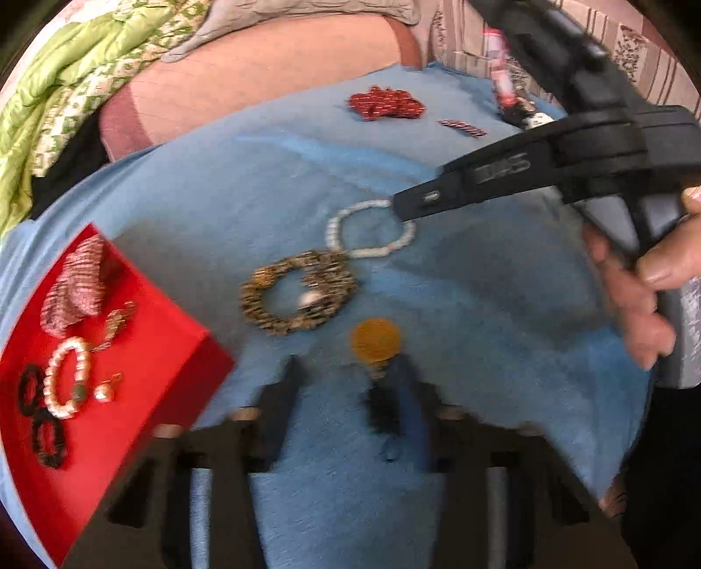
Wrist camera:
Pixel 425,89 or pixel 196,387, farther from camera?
pixel 425,89

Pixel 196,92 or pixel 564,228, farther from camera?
pixel 196,92

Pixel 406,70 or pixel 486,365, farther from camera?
pixel 406,70

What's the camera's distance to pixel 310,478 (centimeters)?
9.7 cm

